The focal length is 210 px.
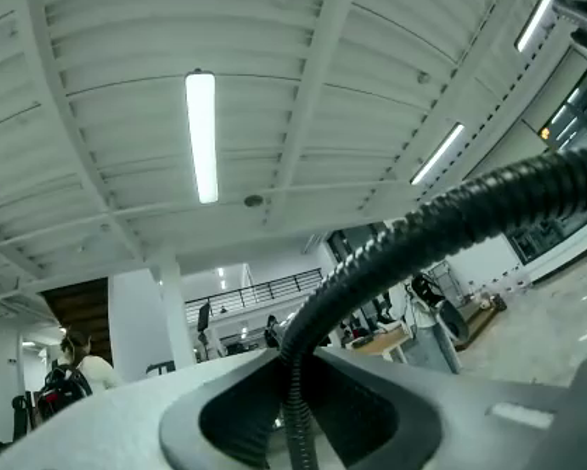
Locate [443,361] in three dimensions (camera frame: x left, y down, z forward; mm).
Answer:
(-1526, 1258, 1687)

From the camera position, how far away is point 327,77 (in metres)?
1.651

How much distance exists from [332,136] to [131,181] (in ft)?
7.036

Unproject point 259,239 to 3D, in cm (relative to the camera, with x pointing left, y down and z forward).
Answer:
(50.8, 6.0, 311.4)

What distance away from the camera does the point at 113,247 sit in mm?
2295

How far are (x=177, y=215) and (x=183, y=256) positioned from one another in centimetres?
67.3

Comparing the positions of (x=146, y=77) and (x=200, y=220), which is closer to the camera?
(x=146, y=77)

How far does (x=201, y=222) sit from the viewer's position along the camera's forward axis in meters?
2.646

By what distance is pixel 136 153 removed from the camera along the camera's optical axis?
5.102ft

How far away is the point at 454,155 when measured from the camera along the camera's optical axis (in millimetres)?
3547

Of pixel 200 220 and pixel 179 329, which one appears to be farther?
pixel 200 220

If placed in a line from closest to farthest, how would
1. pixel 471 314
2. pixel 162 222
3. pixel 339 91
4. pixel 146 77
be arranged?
pixel 146 77, pixel 339 91, pixel 162 222, pixel 471 314

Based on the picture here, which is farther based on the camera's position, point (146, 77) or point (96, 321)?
point (96, 321)

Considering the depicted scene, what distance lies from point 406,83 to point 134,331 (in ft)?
15.042

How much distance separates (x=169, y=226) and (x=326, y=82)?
2377mm

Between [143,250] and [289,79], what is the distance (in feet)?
8.691

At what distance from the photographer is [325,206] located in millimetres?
3465

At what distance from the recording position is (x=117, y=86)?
1.060m

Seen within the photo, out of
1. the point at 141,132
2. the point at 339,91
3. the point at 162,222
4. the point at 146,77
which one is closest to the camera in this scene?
the point at 146,77

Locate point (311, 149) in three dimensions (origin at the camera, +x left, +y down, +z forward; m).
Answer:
(-0.200, -0.972, 2.323)

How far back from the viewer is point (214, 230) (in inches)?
114.83

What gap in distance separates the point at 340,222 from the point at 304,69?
2522 millimetres

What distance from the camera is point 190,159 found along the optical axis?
1850 millimetres
